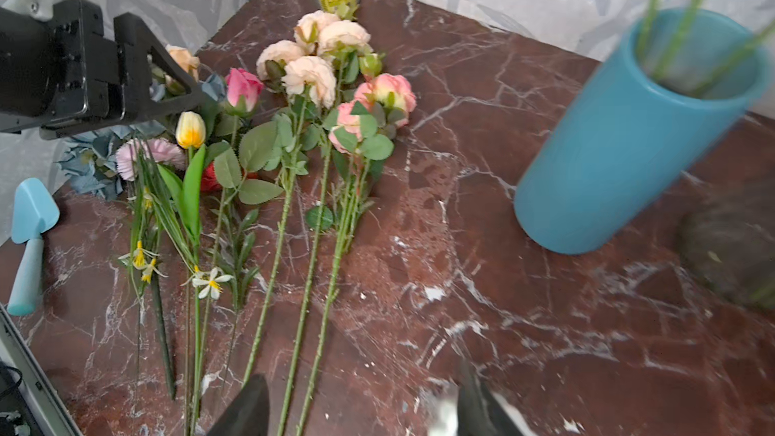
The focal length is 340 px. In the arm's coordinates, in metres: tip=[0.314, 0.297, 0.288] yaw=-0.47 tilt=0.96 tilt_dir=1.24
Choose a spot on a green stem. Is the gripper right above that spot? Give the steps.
Green stem: at (673, 40)
Spot straight below the gripper: (413, 389)
Error right in the image ~ 0.172 m
Error up in the image ~ 0.170 m
Image right, in the arm's axes = (cos(yaw), sin(yaw)) = (cos(-0.47), sin(-0.47)) = (0.892, -0.453)
Image up, in the arm's axes = (-sin(yaw), cos(yaw)) = (0.453, 0.892)
Move = error right * image right + error up * image up = 0.172 * (0.892, -0.453) + 0.170 * (0.453, 0.892) = (0.230, 0.074) m
Target = tip + move = (0.314, 0.297) + (0.230, 0.074) = (0.544, 0.371) m
Length of the move = sqrt(0.230**2 + 0.074**2) = 0.242 m
Lined up (within 0.02 m)? 0.242 >= 0.02, so no
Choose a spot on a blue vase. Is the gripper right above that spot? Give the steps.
Blue vase: at (630, 135)
Spot straight below the gripper: (413, 389)
Error right in the image ~ 0.151 m
Error up in the image ~ 0.133 m
Image right, in the arm's axes = (cos(yaw), sin(yaw)) = (cos(-0.47), sin(-0.47)) = (0.892, -0.453)
Image up, in the arm's axes = (-sin(yaw), cos(yaw)) = (0.453, 0.892)
Move = error right * image right + error up * image up = 0.151 * (0.892, -0.453) + 0.133 * (0.453, 0.892) = (0.195, 0.050) m
Target = tip + move = (0.314, 0.297) + (0.195, 0.050) = (0.509, 0.347) m
Length of the move = sqrt(0.195**2 + 0.050**2) = 0.201 m
Lined up (within 0.02 m)? 0.201 >= 0.02, so no
